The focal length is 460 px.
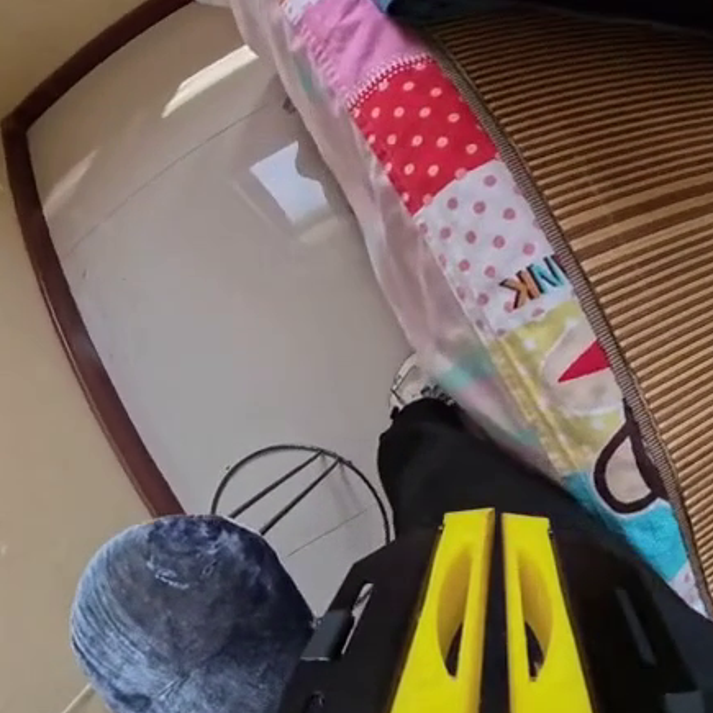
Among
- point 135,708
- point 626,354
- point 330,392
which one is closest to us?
point 626,354

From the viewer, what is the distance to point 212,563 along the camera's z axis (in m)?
0.495

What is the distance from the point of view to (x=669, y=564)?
296 mm

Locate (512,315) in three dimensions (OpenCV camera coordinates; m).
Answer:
(0.116, -0.035, 0.348)

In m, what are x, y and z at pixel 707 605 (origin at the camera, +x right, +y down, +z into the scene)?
(0.317, 0.210, 0.287)

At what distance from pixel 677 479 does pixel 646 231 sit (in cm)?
21.0

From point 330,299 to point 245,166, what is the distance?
1.411ft

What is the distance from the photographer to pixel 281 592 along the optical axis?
1.594 ft

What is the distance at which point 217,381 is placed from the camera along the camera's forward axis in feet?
3.637

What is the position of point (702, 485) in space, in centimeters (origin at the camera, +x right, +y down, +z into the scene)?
(28.9, 9.2, 30.1)

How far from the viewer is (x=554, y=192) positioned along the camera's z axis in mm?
344

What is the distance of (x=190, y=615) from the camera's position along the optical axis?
497 millimetres

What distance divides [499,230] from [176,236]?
1.014m

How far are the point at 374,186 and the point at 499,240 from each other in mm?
150

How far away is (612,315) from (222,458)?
96.0 centimetres

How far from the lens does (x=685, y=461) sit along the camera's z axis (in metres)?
0.305

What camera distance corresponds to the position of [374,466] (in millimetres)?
1034

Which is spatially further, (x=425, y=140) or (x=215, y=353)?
(x=215, y=353)

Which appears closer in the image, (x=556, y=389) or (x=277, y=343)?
(x=556, y=389)

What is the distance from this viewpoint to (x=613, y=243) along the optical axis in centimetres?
33.4

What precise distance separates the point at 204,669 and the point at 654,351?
619 mm

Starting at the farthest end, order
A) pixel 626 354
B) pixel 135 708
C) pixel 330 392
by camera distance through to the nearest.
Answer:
pixel 330 392 > pixel 135 708 > pixel 626 354

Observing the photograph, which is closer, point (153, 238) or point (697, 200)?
point (697, 200)
